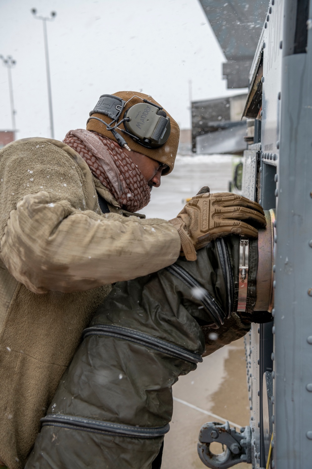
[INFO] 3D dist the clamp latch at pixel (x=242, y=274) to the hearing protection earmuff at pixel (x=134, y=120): 1.7 feet
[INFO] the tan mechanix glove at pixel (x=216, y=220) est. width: 0.3 feet
